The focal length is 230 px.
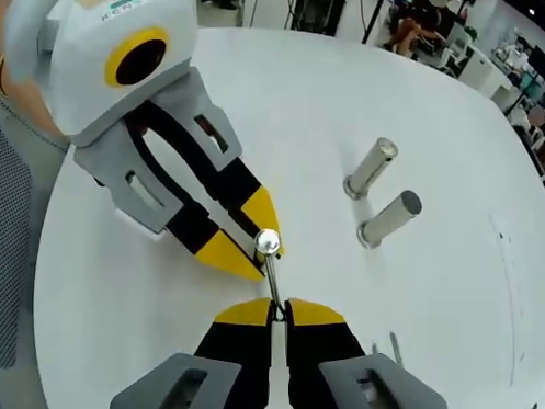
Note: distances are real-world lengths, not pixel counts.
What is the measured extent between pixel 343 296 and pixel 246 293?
76mm

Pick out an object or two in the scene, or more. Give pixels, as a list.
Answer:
- cotter pin (274,277)

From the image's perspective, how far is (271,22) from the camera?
1430 mm

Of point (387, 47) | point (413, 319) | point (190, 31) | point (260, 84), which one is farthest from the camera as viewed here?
point (387, 47)

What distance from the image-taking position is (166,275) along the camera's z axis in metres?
0.157

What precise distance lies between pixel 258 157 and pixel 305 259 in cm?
10.4

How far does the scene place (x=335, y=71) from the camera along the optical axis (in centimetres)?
32.1

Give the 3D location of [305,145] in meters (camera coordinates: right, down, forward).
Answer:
(0.034, -0.061, 0.234)

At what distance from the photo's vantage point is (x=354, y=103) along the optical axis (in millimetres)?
285

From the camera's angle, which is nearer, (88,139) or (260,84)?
(88,139)

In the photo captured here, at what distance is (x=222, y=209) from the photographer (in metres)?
0.189

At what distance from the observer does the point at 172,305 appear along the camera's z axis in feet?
0.485

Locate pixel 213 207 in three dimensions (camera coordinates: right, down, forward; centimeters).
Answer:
(-4.9, 0.3, 18.8)

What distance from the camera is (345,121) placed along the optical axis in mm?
263

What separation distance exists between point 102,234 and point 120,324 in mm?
78

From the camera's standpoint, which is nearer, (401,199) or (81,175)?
(401,199)

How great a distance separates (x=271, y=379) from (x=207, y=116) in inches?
7.06

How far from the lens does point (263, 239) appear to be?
11.4 cm
